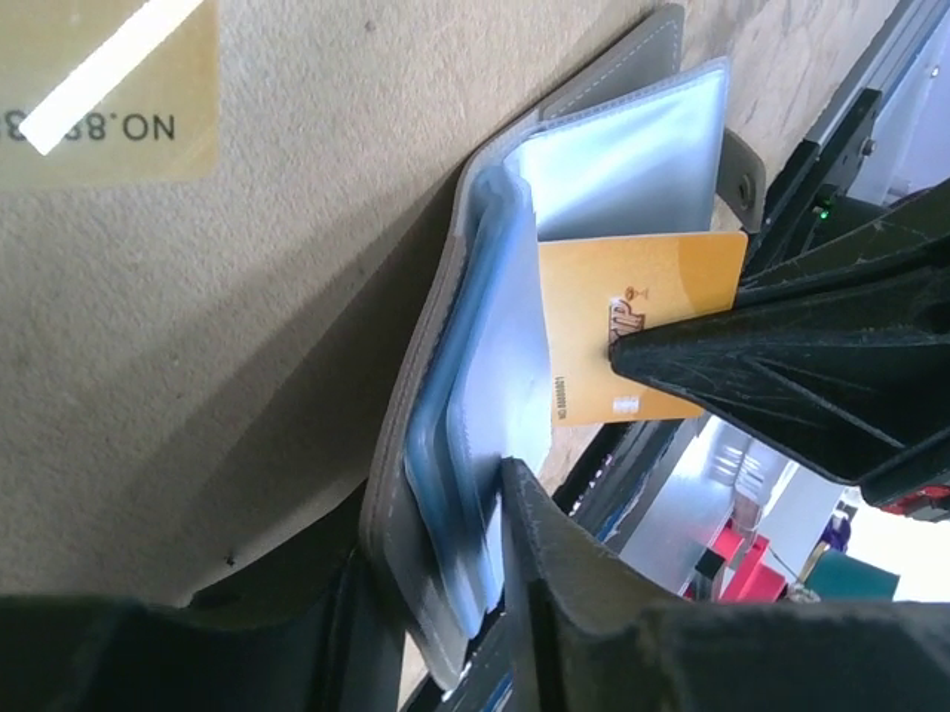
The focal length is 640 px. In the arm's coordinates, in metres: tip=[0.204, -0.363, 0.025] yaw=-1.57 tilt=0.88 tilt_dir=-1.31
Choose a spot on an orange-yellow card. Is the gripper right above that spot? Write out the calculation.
Orange-yellow card: pixel (627, 285)
Going straight down, the gripper lands at: (407, 434)
Offset right in the picture ≈ 0.060 m
Offset up in the picture ≈ 0.025 m
Picture right, in the arm's axes = (cos(yaw), sin(yaw)) = (cos(-1.57), sin(-1.57)) = (0.001, -1.000)
Picture up, in the arm's axes = (-sin(yaw), cos(yaw)) = (1.000, 0.001)
Move = offset right · picture right + offset up · picture up = 0.060 · (0.001, -1.000) + 0.025 · (1.000, 0.001) = (0.025, -0.060) m
Goal = tip + move = (0.204, -0.363) + (0.025, -0.060) = (0.229, -0.423) m
Length of the move = √(0.025² + (-0.060)²) = 0.065 m
Lined up (within 0.02 m)? 0.065 ≥ 0.02, so no
